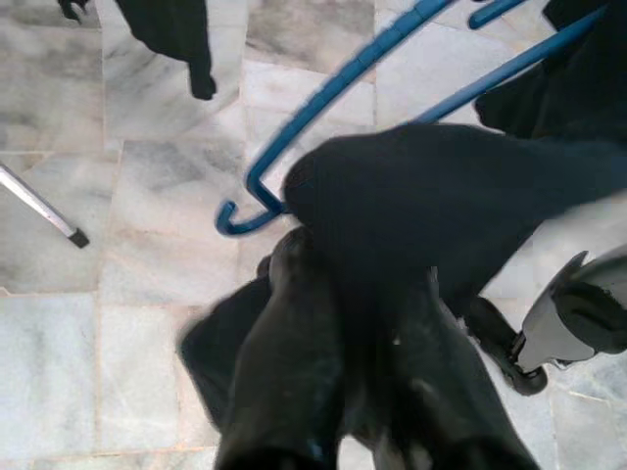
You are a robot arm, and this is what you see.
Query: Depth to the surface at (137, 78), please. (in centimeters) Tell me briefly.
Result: Somewhere near 88.9 cm.
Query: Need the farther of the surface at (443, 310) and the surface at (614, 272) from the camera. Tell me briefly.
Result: Looks like the surface at (614, 272).
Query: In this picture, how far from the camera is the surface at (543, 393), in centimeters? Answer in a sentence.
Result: It's 71.4 cm away.
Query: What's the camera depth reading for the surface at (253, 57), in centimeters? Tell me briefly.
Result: Close to 90.6 cm.
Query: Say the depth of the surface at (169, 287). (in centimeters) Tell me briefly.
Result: About 74.9 cm from the camera.
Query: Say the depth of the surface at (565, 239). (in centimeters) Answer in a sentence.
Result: I'd say 81.1 cm.
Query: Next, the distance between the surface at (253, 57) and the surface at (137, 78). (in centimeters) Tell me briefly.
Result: About 27.1 cm, straight-line.
